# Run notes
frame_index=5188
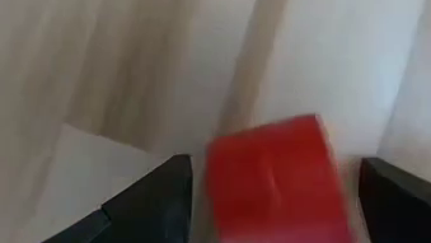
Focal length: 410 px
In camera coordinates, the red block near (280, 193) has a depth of 10 cm.
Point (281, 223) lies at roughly 10 cm from the camera.
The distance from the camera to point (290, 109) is 11 cm.
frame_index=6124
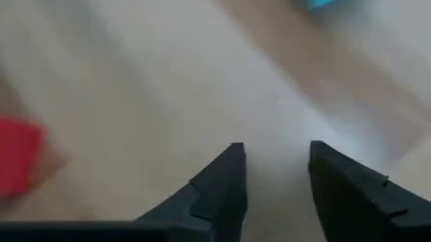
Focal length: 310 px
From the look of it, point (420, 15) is 11 cm from the camera.
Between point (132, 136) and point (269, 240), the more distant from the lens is point (132, 136).
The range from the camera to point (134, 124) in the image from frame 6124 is 14 cm.
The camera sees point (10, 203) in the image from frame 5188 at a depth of 13 cm.
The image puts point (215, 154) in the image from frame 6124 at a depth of 12 cm.
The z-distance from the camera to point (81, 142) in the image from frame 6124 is 14 cm.
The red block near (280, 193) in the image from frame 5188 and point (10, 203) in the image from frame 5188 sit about 8 cm from each other.
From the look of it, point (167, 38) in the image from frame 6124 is 14 cm from the camera.
